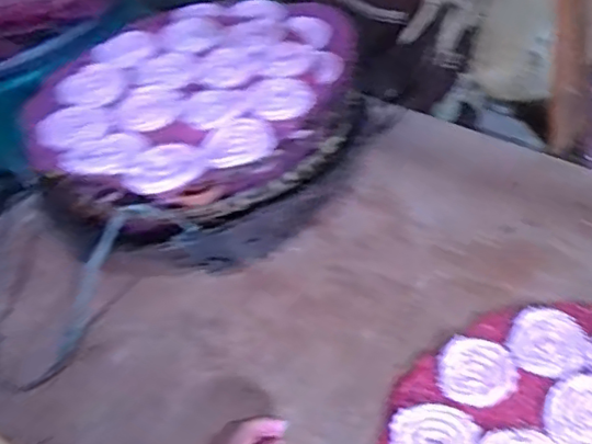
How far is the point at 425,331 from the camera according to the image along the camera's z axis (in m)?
0.692

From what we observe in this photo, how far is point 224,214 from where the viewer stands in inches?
30.39

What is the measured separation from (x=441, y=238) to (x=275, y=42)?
14.12 inches

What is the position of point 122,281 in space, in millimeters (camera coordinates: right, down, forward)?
(-185, 68, 792)

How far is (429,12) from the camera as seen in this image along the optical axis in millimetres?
834

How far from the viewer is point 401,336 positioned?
2.267 feet

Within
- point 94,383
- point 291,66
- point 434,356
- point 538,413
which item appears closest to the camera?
point 538,413

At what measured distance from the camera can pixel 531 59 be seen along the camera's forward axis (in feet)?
2.981

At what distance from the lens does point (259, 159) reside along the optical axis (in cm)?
76.2

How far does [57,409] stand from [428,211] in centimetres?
45.8

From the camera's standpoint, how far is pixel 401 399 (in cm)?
61.2

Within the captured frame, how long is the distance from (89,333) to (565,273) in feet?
1.738

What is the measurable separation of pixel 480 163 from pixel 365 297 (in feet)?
0.894

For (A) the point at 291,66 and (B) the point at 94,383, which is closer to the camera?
(B) the point at 94,383

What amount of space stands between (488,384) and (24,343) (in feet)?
1.654

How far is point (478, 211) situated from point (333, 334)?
25.9 cm

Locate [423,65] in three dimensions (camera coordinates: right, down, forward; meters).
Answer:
(0.188, -0.227, 0.912)

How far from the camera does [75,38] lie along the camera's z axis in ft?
3.390

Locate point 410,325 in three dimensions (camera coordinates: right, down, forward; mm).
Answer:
(130, 115, 702)

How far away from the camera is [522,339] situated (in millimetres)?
617

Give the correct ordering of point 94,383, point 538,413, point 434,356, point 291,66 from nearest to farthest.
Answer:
point 538,413
point 434,356
point 94,383
point 291,66

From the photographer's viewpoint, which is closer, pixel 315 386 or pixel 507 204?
pixel 315 386

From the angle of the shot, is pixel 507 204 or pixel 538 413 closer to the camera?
pixel 538 413
